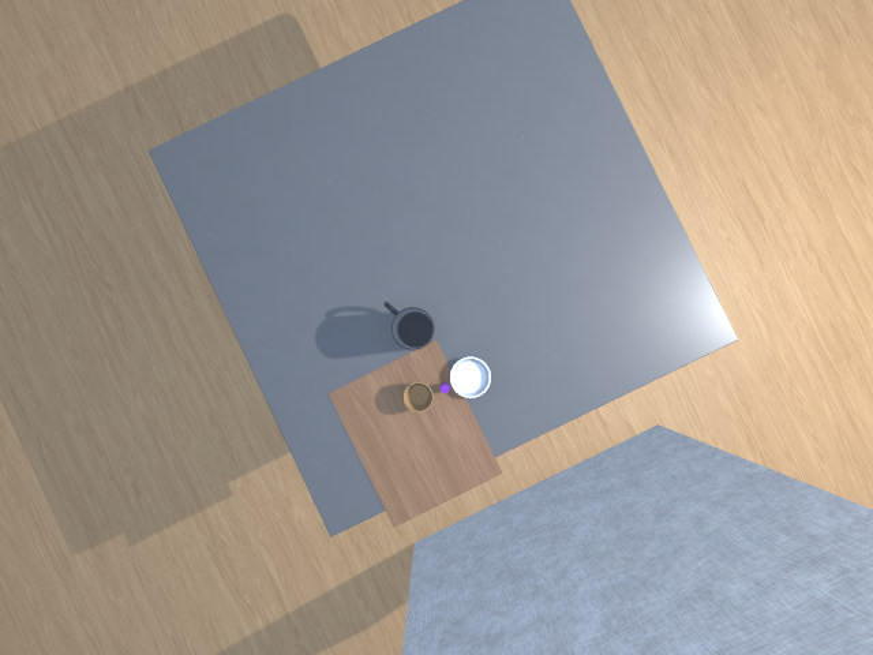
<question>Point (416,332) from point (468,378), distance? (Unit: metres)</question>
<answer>0.138</answer>
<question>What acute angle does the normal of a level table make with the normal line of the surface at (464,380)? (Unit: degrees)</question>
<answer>1</answer>
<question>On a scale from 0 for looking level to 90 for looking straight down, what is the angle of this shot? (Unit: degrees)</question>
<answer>89</answer>
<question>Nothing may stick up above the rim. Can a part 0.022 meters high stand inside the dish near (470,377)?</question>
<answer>no</answer>
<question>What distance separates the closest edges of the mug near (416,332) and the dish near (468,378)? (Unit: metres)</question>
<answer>0.065</answer>
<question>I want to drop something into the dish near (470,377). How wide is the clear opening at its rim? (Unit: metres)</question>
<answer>0.073</answer>
